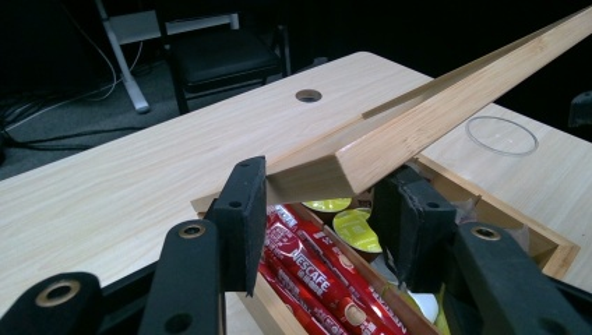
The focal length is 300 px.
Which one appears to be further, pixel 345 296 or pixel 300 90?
pixel 300 90

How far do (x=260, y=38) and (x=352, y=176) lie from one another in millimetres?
1384

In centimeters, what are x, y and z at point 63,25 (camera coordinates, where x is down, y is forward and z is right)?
(-62.7, 133.3, -102.8)

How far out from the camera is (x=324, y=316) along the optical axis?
0.686ft

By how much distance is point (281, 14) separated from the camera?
46.83 inches

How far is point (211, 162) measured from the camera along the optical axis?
430mm

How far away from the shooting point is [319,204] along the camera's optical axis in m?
0.270

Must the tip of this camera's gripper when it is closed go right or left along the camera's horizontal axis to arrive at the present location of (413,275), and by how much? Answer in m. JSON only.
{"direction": "right", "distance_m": 0.020}

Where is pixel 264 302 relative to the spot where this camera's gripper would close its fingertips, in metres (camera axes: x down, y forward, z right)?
(0.088, 0.098, -0.032)

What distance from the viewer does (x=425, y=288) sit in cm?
8.0

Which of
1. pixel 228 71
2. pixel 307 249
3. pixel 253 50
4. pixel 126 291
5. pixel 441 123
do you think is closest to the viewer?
pixel 126 291

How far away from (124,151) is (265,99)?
9.84 inches

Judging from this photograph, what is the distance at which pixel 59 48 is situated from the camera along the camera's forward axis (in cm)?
140.6

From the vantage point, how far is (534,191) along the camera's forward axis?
15.44 inches

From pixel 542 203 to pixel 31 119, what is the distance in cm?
215.7

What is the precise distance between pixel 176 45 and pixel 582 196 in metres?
1.363

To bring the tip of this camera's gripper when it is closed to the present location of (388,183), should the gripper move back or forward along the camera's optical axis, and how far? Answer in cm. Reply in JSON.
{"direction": "back", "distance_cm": 2.4}

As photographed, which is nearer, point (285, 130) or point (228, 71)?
point (285, 130)

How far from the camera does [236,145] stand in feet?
1.505

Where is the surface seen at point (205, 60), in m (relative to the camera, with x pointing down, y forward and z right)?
(-0.408, 1.159, -0.341)

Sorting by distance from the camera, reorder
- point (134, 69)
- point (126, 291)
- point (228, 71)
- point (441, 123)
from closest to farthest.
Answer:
point (126, 291) < point (441, 123) < point (228, 71) < point (134, 69)

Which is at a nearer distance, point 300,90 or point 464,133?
point 464,133

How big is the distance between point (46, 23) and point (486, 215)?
177.3 cm

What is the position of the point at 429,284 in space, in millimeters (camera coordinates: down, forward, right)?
(31, 79, 36)

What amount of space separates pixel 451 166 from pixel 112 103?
6.145 feet

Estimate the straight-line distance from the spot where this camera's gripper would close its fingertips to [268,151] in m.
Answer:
0.342

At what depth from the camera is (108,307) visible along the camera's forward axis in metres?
0.061
